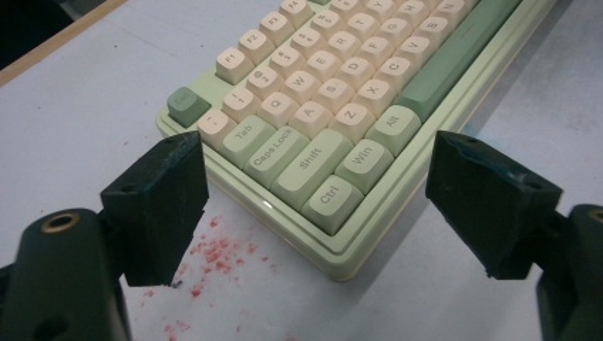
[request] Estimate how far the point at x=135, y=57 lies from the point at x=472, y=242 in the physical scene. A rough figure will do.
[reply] I'd say 309 millimeters.
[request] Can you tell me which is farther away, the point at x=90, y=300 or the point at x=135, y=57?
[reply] The point at x=135, y=57 is further away.
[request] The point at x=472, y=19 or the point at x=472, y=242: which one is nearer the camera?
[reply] The closer one is the point at x=472, y=242.
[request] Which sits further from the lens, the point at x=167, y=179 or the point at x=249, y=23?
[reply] The point at x=249, y=23 is further away.
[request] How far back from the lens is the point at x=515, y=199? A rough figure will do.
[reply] 71 millimeters from the camera.
